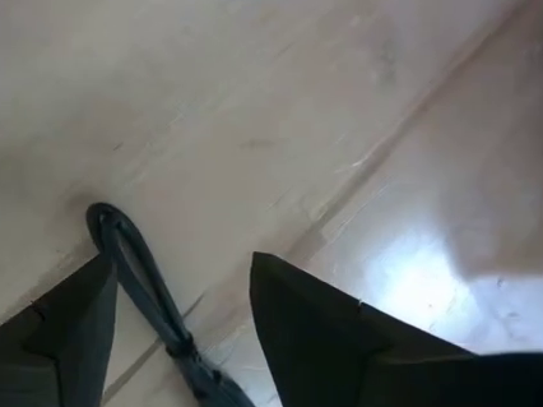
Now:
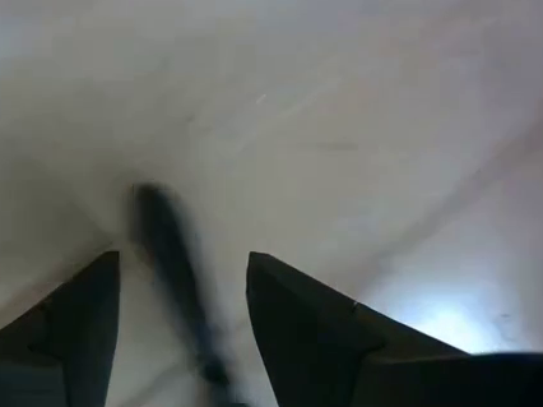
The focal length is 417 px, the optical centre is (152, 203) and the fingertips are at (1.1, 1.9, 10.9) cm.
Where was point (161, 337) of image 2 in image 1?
[138, 325]
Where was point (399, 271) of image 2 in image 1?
[328, 242]
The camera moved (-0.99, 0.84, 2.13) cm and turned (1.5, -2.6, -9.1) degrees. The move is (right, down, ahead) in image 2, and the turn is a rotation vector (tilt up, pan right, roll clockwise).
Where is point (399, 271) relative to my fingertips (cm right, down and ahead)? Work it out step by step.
In image 1: (328, 242)
Lens distortion: small
Corrected for the turn = (328, 242) rotated by (-1.5, 2.6, 9.1) degrees = (342, 283)
Parallax in x = 342 - 399 = -57 px
Pixels from centre = 342 - 152 = 190 px
Depth = (focal length * move right - pixels from centre * move ahead) / parallax = (417 * (-0.99) - 190 * 2.13) / (-57) = (-412.83 - 404.7) / (-57) = -817.53 / (-57) = 14.3 cm
Right of the camera = (x - centre x) * depth / focal length = (399 - 152) * 14.3 / 417 = 8.5 cm
Down from the camera = (y - centre y) * depth / focal length = (271 - 203) * 14.3 / 417 = 2.3 cm
From the fingertips = (right, down, depth) - fingertips = (8.5, 2.3, 14.3) - (1.1, 1.9, 10.9) = (7.4, 0.4, 3.4) cm
Would closing now pinch that exact spot? no
